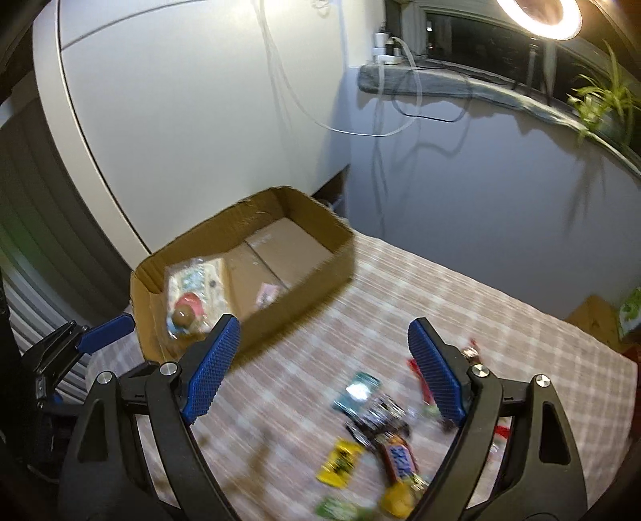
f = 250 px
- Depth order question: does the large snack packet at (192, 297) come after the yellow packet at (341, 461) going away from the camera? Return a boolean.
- True
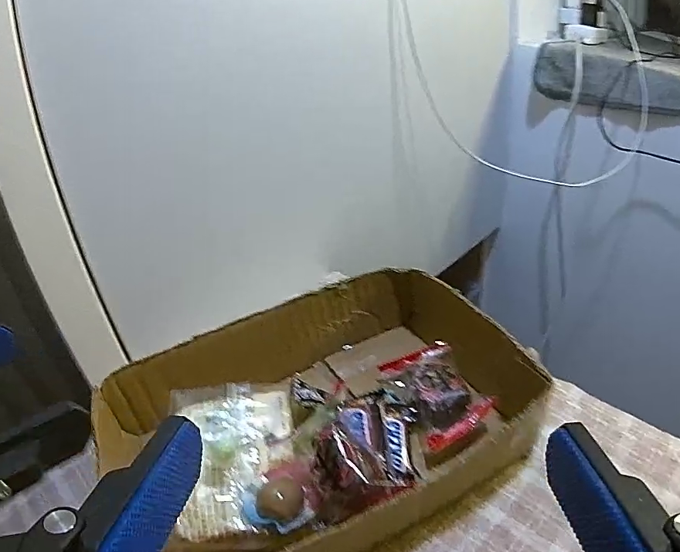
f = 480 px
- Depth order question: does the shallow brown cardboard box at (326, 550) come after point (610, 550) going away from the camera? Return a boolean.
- True
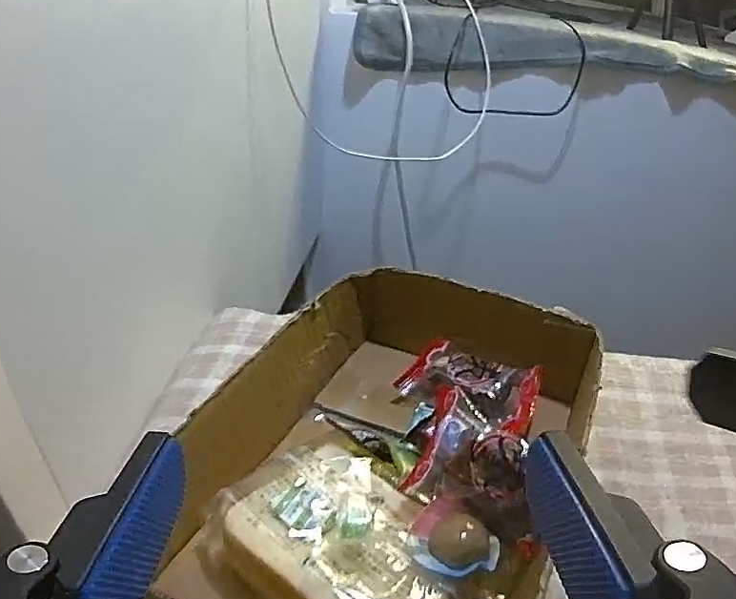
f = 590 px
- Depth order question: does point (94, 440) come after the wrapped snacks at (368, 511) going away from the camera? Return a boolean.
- True
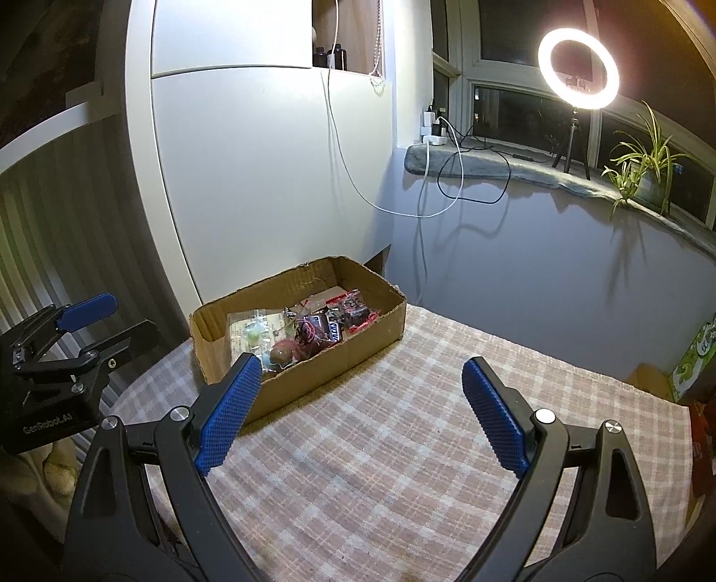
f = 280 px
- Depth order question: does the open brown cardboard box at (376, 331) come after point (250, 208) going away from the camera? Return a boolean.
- False
